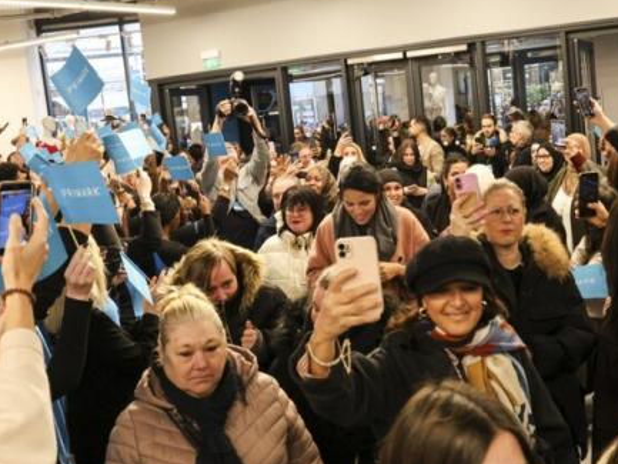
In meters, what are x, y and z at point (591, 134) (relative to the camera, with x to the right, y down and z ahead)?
(3.54, -1.22, 10.55)

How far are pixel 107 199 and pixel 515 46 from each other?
9.38m

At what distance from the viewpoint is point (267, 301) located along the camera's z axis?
11.0 ft

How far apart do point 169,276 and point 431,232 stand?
2.01 m

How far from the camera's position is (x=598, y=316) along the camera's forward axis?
379 centimetres

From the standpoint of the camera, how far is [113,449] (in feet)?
7.66

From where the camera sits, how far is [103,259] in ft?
10.2

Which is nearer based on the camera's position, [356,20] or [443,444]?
[443,444]

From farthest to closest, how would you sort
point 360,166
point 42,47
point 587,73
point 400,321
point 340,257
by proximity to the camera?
point 42,47 > point 587,73 > point 360,166 > point 400,321 > point 340,257

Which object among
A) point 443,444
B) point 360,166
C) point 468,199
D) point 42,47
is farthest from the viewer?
point 42,47

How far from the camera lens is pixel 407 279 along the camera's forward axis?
2.27 metres

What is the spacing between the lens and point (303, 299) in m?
3.69

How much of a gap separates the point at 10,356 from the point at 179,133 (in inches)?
540

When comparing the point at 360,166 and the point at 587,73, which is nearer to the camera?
the point at 360,166

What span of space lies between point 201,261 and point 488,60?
8.68 metres

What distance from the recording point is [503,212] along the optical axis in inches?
122

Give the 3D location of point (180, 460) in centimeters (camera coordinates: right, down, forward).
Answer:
(-33, 60, 228)

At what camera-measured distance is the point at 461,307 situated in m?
2.16

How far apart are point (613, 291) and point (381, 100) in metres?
9.69

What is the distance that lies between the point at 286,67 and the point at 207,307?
1105 cm

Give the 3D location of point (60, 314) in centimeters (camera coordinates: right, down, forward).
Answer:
(-75, 25, 270)

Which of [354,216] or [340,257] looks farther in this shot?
[354,216]

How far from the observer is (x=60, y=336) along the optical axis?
7.66 feet
